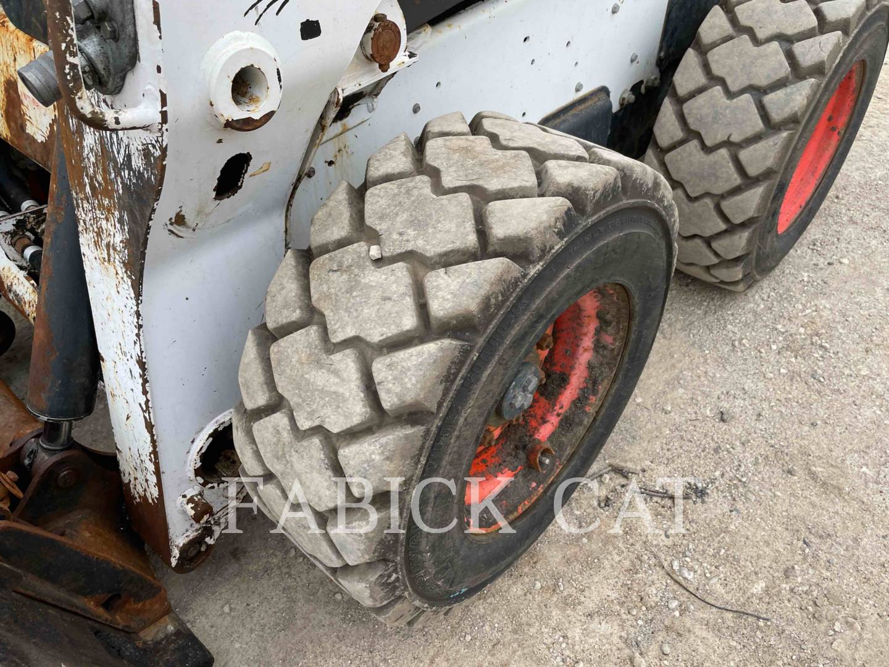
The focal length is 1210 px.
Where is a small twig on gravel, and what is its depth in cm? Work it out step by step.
Location: (698, 596)
Edges: (648, 549), (770, 622)
Span in the image = √((770 − 648)² + (622 − 549)²) = 142 px
Actual span ≈ 25.1 cm
Depth = focal length × actual span / span in the image = 1210 × 25.1 / 142 = 213.9 cm
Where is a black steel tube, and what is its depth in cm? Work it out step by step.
Location: (62, 315)
Edges: (60, 141), (65, 419)
Span in the image = √((65 − 60)² + (419 − 141)²) = 278 px
Actual span ≈ 41.4 cm
Depth = focal length × actual span / span in the image = 1210 × 41.4 / 278 = 180.2 cm
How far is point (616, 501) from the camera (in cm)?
229.0
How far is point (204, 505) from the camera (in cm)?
186.5
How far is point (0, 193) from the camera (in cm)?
214.8
